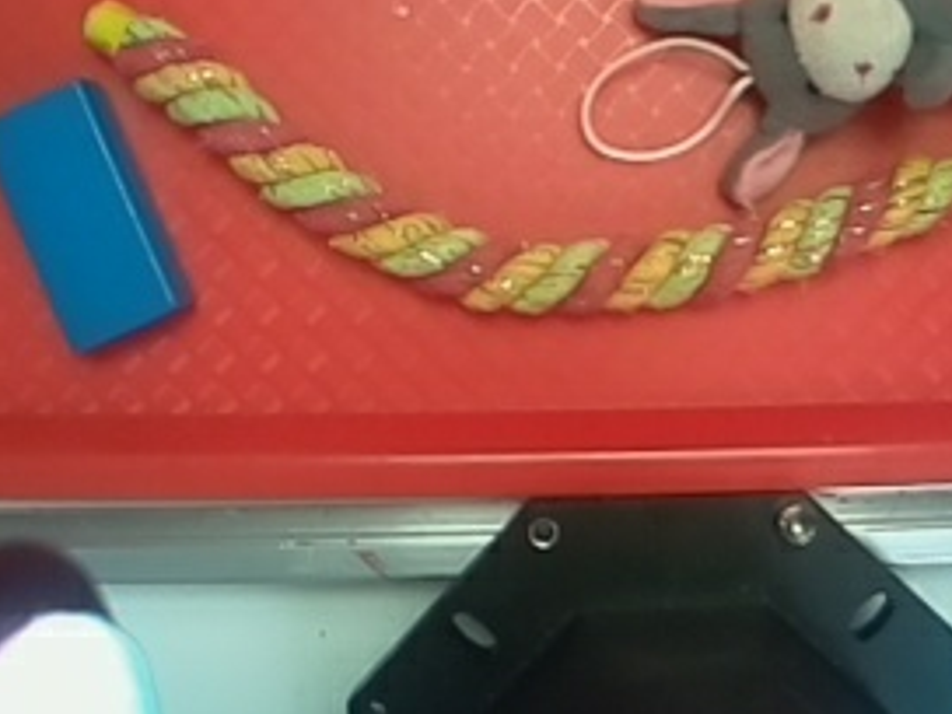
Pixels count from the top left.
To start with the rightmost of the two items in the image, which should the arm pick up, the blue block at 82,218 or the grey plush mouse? the grey plush mouse
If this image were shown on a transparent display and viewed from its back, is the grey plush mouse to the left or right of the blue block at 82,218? left
